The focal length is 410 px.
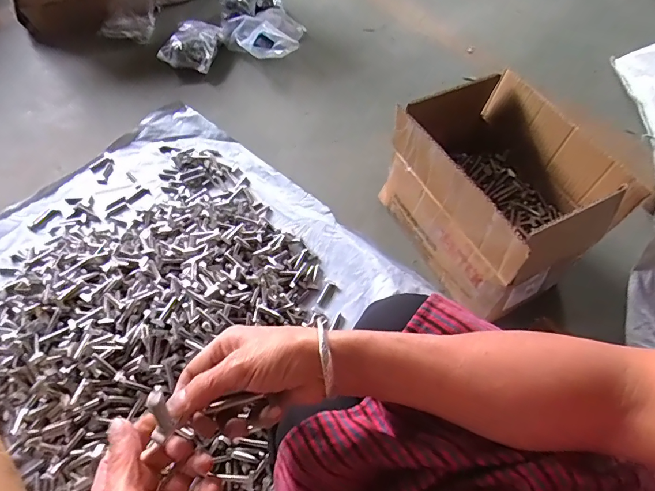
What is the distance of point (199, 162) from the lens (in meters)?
0.974

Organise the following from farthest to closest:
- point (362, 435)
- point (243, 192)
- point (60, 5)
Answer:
point (60, 5), point (243, 192), point (362, 435)

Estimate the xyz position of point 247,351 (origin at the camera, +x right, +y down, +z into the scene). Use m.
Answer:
(-0.055, 0.074, 0.290)

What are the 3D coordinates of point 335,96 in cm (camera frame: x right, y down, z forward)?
(2.3, -39.3, 109.4)

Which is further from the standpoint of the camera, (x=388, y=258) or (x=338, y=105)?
(x=338, y=105)

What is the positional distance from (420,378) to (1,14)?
1661 millimetres

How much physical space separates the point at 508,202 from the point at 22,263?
0.960 metres

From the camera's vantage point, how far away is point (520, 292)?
2.211 feet

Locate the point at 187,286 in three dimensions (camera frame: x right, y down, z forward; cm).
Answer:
(-23.7, 6.9, 71.4)

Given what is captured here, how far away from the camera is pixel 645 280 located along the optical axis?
792mm

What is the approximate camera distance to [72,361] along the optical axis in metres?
0.655

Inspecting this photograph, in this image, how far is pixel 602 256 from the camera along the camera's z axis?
0.975 meters

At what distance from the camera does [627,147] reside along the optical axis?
996mm

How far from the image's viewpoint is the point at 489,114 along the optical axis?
79.0 cm

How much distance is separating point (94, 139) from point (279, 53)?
55.1 cm

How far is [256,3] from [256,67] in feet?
0.855

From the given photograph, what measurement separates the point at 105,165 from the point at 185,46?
1.342 feet

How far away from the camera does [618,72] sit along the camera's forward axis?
1.117m

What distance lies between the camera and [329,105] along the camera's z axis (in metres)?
1.080

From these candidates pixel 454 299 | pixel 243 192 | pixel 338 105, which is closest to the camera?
pixel 454 299

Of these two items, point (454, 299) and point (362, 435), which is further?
point (454, 299)

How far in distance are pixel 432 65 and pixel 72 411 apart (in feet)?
3.818
